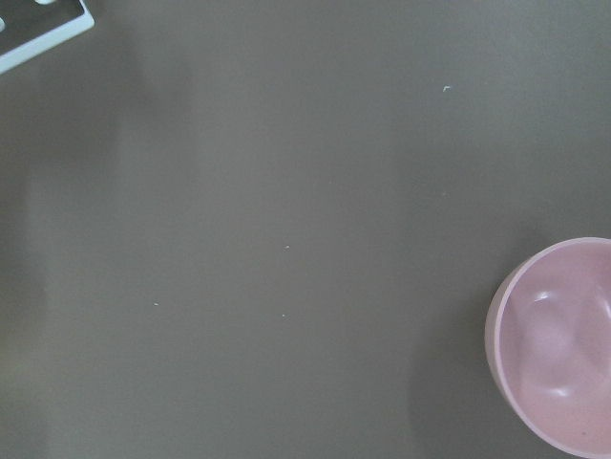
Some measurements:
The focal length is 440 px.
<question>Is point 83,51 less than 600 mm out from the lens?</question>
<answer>Yes</answer>
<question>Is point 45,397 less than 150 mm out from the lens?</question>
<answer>No</answer>
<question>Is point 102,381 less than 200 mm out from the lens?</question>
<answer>No</answer>
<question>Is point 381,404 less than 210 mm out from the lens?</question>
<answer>No</answer>
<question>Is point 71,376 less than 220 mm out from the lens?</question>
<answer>No</answer>
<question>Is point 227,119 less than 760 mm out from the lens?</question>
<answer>Yes</answer>
